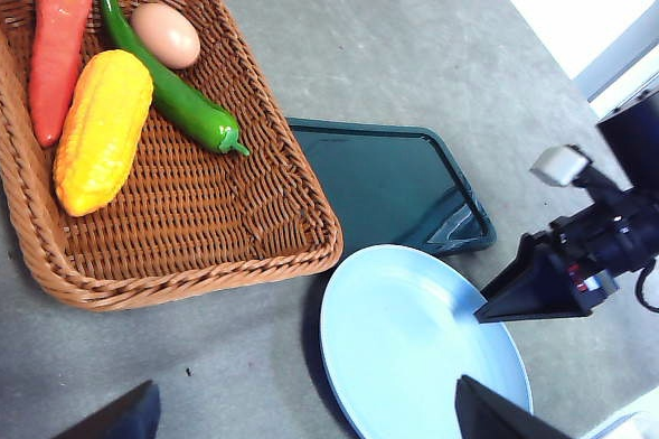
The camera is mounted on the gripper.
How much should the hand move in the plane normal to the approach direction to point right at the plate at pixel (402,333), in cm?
7.6 centimetres to the right, then 12.7 centimetres down

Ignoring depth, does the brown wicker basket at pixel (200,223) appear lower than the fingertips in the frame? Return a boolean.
false

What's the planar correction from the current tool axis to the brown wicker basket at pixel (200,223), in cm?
8.1 centimetres to the left, then 2.8 centimetres down

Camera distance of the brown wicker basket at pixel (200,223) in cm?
37.2 centimetres

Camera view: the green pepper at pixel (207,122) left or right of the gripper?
left

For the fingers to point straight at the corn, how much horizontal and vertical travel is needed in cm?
12.7 centimetres to the left, then 4.8 centimetres up

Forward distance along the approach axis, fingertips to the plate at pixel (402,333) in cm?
27.4 centimetres

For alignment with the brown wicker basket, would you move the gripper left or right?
left

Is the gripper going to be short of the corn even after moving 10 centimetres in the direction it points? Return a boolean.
true

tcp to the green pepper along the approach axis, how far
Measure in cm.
28.8 centimetres

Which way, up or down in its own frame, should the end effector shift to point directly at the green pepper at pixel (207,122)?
up

